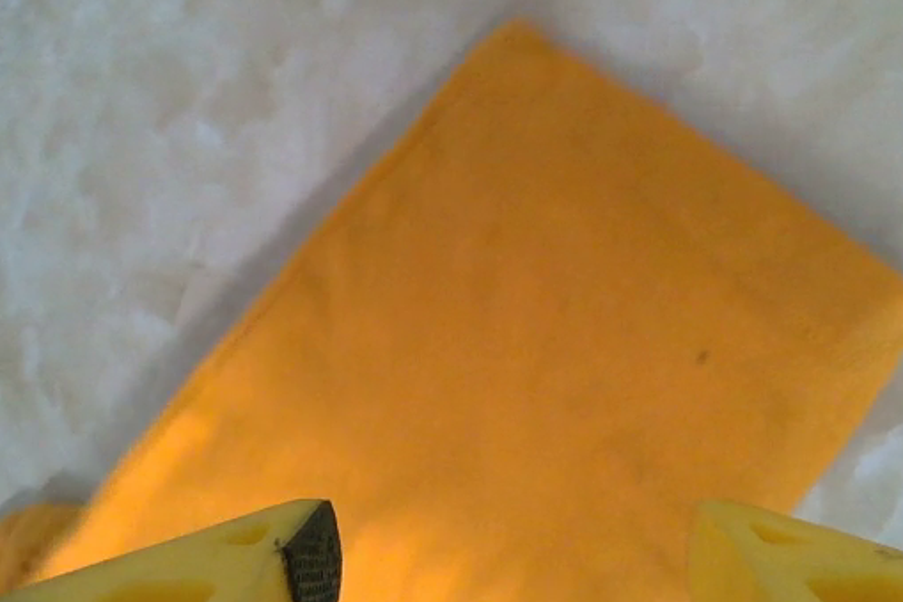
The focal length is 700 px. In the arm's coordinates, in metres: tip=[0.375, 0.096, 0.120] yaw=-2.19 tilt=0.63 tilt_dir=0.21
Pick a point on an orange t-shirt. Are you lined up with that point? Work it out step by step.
Orange t-shirt: at (545, 370)
Spot straight below the gripper: (699, 387)
Offset right in the picture ≈ -0.046 m
Offset up in the picture ≈ 0.001 m
Picture right, in the arm's axes = (cos(yaw), sin(yaw)) = (cos(-2.19), sin(-2.19)) = (-0.580, -0.814)
Picture up, in the arm's axes = (-sin(yaw), cos(yaw)) = (0.814, -0.580)
Move = offset right * picture right + offset up * picture up = -0.046 * (-0.580, -0.814) + 0.001 * (0.814, -0.580) = (0.027, 0.037) m
Target = tip + move = (0.375, 0.096) + (0.027, 0.037) = (0.402, 0.133) m
Distance to move = sqrt(0.027^2 + 0.037^2) = 0.046 m
Lined up (within 0.02 m)? 0.046 >= 0.02, so no
